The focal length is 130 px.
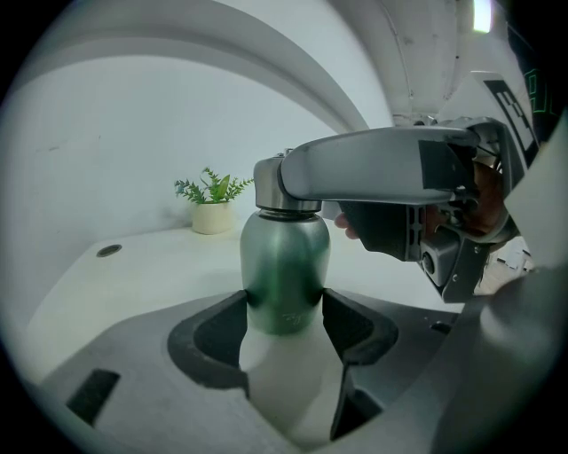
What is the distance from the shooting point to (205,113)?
0.315 m

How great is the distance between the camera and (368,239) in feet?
0.387

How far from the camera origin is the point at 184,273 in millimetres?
171

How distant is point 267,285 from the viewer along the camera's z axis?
3.20 inches

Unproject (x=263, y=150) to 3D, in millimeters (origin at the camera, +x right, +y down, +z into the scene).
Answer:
(-82, -311, 495)

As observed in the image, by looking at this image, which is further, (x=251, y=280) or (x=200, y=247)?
(x=200, y=247)

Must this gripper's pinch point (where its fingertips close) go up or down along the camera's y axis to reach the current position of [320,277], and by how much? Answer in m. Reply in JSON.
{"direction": "up", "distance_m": 0.019}

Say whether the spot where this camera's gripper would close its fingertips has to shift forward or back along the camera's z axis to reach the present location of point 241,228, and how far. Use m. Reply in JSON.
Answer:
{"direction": "forward", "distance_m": 0.285}

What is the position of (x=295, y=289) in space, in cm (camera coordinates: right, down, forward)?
(0.8, 4.0, 8.1)

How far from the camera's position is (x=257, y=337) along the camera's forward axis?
0.100 metres

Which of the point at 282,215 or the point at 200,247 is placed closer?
the point at 282,215

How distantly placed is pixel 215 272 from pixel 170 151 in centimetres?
38.2

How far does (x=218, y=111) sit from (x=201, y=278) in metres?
0.504

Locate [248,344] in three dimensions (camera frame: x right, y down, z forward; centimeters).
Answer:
(-3.0, 10.2, 9.2)

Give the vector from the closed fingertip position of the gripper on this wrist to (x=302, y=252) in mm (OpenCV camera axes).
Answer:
(3, -39, -34)

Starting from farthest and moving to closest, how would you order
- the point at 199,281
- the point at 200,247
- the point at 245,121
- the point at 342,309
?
the point at 245,121 → the point at 200,247 → the point at 199,281 → the point at 342,309

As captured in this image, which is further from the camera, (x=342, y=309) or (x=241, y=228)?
(x=241, y=228)

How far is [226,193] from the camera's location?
0.381 m

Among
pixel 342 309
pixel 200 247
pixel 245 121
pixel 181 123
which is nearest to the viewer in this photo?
pixel 342 309

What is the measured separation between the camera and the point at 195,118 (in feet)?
0.995

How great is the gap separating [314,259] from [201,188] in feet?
1.234

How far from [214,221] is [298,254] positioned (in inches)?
12.43

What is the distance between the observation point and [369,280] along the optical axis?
0.182 meters

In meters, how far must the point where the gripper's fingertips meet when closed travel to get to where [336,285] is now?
0.098

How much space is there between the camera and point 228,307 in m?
0.065

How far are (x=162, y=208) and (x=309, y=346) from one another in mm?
470

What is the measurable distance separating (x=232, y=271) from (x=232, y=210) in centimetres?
23.1
